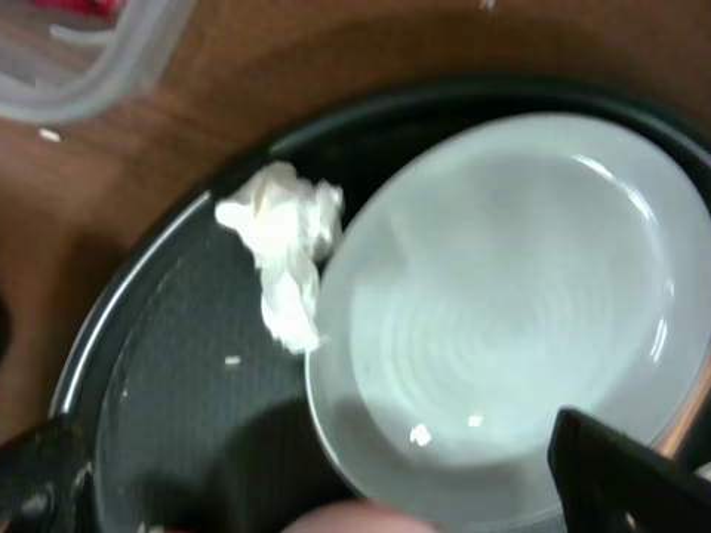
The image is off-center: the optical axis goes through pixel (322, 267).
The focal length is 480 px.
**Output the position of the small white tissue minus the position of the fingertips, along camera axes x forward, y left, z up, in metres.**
(0.062, 0.012, 0.052)

